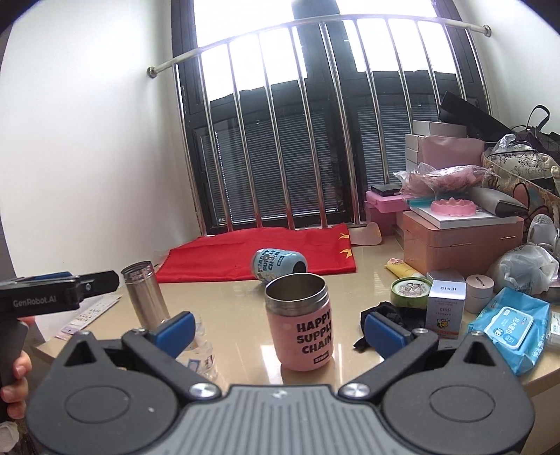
How far into the scene is point (288,353), counting from the camera?

31.1 centimetres.

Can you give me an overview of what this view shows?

A light-coloured table holds a pink cup with a metallic rim, a few other cup-shaped items and a red cloth near the back. Boxes, bags and packages are piled on the right, with a tall window and metal bars behind. A black device fills the bottom of the view, and a hand is partly visible at the left edge.

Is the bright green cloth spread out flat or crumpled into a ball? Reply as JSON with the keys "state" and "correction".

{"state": "spread out flat", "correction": "The cloth is red, not bright green."}

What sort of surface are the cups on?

A light tan tabletop

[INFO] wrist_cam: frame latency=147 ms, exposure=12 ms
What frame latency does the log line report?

147 ms

Which is at a greater distance from the camera, the upright pink cup @ (300,324) or point (393,207)?

Point (393,207).

Could you check if point (271,211) is closer to the camera than 48 centimetres? (yes/no)

No.

Measure point (391,439) to the upright pink cup @ (300,324), straight line.

25.7 centimetres.

